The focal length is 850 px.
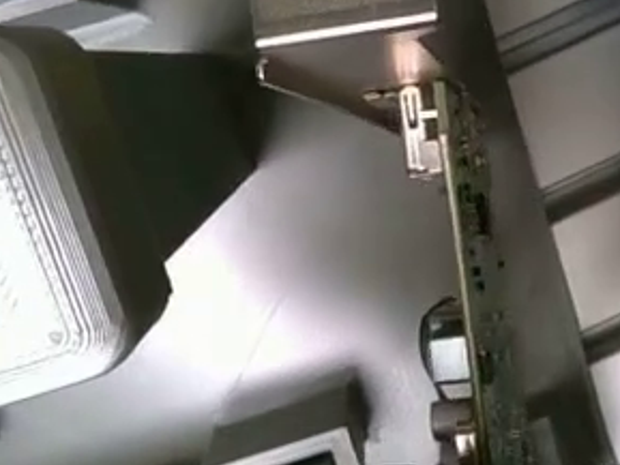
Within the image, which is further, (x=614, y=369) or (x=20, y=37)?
(x=614, y=369)

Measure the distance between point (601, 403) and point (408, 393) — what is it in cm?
5.3

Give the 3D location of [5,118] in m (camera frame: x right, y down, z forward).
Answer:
(-0.022, -0.008, 0.066)

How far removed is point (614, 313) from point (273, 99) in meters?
0.10

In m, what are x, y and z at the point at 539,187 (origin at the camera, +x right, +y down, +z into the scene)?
(0.058, -0.011, 0.209)

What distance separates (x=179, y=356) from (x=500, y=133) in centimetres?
9.6

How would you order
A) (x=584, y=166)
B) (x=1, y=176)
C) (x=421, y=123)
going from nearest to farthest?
(x=1, y=176), (x=421, y=123), (x=584, y=166)

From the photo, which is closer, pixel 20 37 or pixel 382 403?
pixel 20 37

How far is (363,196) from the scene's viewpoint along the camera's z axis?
0.675 ft

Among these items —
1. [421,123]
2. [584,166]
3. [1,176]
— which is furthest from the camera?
[584,166]

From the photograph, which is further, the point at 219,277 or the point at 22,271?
the point at 219,277

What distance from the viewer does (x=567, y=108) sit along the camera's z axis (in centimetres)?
20.3

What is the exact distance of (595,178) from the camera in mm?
206

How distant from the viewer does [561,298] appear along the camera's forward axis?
0.21 metres

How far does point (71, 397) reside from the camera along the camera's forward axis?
0.723ft

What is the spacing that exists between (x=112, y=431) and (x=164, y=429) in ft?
0.04

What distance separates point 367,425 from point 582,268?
0.223ft

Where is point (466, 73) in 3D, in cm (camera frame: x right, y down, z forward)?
(3.8, -3.9, 20.3)

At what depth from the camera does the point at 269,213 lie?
208mm

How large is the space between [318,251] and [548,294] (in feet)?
0.20

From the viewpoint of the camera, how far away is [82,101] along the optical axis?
0.07 m

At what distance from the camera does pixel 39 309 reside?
69 millimetres

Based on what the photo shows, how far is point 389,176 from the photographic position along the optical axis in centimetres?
20.4
